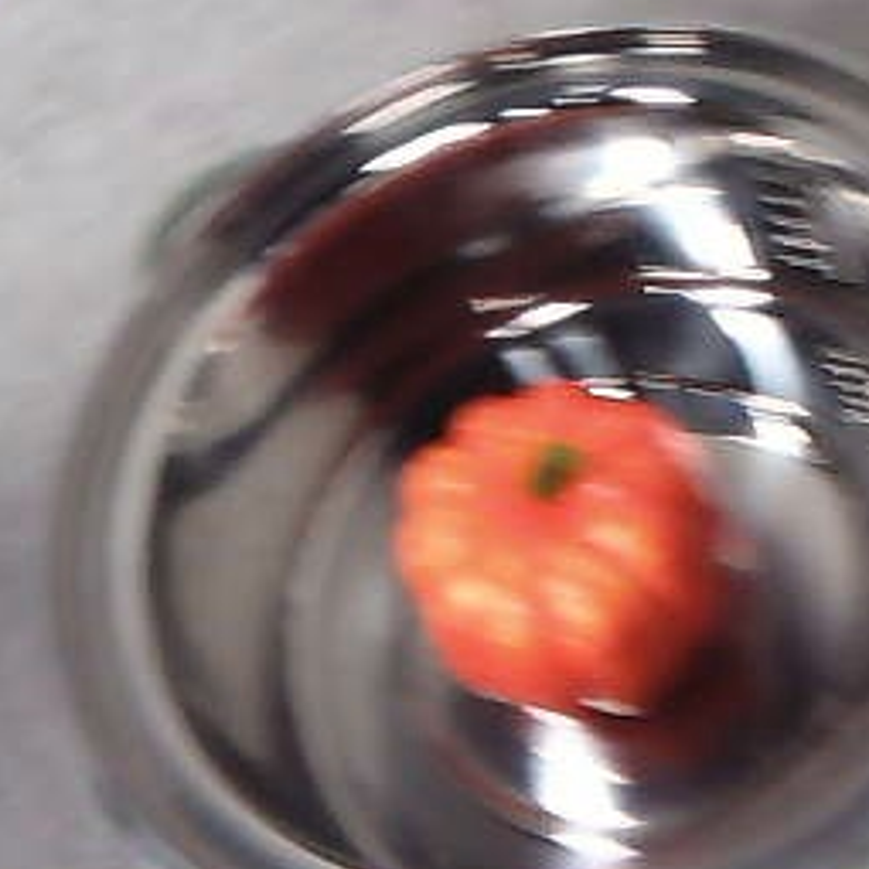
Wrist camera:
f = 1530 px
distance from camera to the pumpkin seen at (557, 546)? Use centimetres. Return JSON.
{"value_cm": 35.0}
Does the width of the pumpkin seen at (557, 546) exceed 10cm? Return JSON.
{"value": false}
